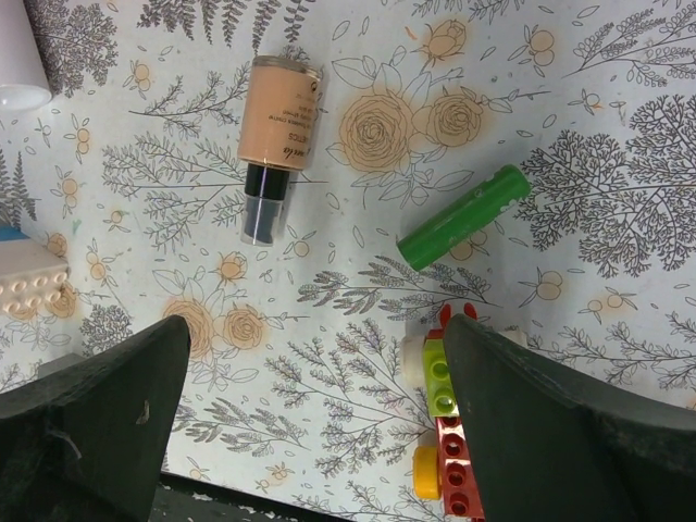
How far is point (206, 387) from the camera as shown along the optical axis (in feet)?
1.001

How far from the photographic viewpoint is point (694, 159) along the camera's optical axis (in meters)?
0.222

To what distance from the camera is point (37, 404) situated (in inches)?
2.93

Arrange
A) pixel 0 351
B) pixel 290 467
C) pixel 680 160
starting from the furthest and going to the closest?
pixel 0 351 > pixel 290 467 > pixel 680 160

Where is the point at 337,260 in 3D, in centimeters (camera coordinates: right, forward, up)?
(-0.6, 27.0, 0.0)

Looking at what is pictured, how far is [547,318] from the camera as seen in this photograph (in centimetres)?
24.7

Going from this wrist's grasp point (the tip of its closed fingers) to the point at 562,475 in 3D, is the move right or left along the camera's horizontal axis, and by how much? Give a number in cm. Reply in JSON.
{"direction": "right", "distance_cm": 4.6}

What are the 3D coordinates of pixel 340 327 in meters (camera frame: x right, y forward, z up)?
(-0.005, 0.276, -0.039)

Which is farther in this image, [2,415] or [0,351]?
[0,351]

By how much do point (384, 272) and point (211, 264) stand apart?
4.30 inches

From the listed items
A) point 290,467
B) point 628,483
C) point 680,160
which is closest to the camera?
point 628,483

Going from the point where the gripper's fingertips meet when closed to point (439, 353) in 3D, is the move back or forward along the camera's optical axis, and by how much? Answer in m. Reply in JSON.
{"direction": "forward", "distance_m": 0.066}

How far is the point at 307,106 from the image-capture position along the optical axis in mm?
238

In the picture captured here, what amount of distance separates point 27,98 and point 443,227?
0.904 ft

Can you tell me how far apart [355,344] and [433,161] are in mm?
111

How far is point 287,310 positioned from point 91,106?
7.35 inches

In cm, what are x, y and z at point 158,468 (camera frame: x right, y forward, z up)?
(-4.9, 11.8, -5.4)

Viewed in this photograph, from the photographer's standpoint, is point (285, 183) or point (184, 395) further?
point (184, 395)

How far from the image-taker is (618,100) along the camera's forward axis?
22.6cm

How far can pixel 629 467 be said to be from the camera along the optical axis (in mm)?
62

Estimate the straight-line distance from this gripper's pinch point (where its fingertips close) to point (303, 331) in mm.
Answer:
136

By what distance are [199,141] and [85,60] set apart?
10.0cm

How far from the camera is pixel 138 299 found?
30.9cm

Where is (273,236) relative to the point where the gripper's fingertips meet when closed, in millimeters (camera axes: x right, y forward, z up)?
(-32, 112, 34)

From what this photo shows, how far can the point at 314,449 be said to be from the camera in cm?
29.1

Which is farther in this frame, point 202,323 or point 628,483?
point 202,323

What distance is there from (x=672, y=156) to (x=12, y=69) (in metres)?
0.361
